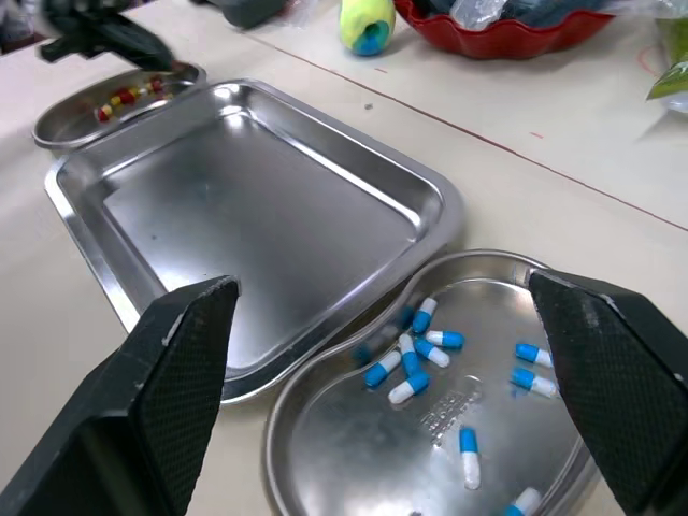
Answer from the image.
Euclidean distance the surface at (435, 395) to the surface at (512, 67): 34.1cm.
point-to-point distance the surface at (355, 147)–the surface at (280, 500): 23.6cm.
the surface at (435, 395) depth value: 20.4cm.
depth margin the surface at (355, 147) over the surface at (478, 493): 14.2cm.
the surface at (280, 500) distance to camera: 16.2cm.
